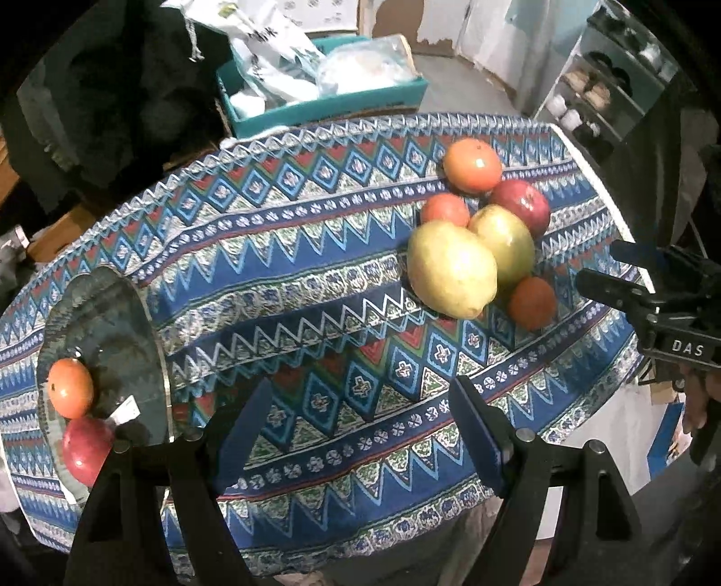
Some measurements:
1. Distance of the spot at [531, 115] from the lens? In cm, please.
94.5 cm.
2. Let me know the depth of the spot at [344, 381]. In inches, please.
7.8 in.
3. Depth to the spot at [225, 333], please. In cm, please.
18.8 cm.
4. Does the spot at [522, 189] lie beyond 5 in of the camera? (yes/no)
Yes.
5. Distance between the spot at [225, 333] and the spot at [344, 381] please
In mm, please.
96 mm.
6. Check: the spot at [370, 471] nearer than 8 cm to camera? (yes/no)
No.
